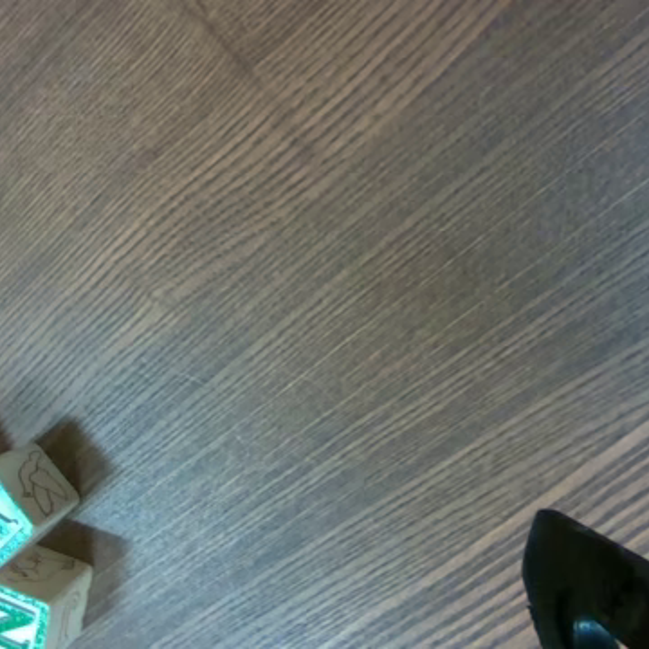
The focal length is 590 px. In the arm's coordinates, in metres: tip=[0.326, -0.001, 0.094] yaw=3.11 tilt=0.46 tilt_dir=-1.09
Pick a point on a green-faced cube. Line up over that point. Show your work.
Green-faced cube: at (18, 496)
Spot straight below the gripper: (316, 417)
Offset right in the picture ≈ -0.096 m
Offset up in the picture ≈ -0.027 m
Picture right, in the arm's axes = (cos(yaw), sin(yaw)) = (cos(3.11), sin(3.11)) = (-1.000, 0.032)
Picture up, in the arm's axes = (-sin(yaw), cos(yaw)) = (-0.032, -1.000)
Move = offset right × picture right + offset up × picture up = -0.096 × (-1.000, 0.032) + (-0.027) × (-0.032, -1.000) = (0.097, 0.024) m
New position = tip + move = (0.326, -0.001) + (0.097, 0.024) = (0.423, 0.023) m
Distance to move = √(0.097² + 0.024²) = 0.100 m
Lined up already (within 0.02 m)? 0.100 ≥ 0.02, so no
